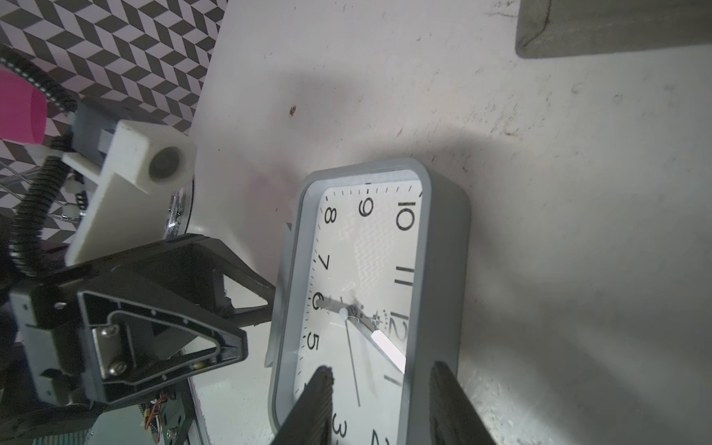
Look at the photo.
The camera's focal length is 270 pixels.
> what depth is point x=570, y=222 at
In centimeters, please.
11.1
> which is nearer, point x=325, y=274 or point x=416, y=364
point x=416, y=364
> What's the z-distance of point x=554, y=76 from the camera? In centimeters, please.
12.3
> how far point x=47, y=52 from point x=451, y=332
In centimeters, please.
59.6
